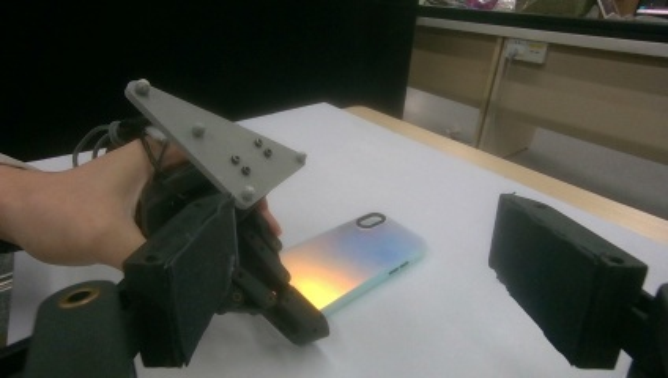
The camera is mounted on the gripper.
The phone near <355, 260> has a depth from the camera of 30.3 cm.
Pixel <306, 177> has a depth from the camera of 43.5 cm.
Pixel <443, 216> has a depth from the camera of 36.6 cm.
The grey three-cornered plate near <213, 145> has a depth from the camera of 15.6 cm.
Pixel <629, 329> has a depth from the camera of 6.5 cm.
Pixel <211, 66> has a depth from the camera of 113.6 cm.
